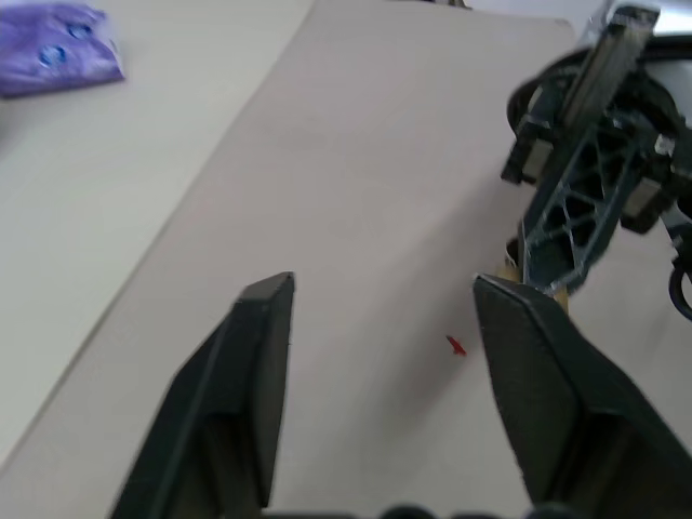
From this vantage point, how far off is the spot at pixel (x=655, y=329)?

Around 28.0 centimeters

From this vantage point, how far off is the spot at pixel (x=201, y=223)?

Around 32.5 centimeters

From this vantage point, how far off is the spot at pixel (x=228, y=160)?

Around 37.2 centimeters

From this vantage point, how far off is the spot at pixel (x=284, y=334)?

Around 8.8 centimeters

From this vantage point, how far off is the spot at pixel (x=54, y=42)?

Around 42.0 centimeters

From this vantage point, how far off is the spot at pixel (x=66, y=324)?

Around 25.9 centimeters

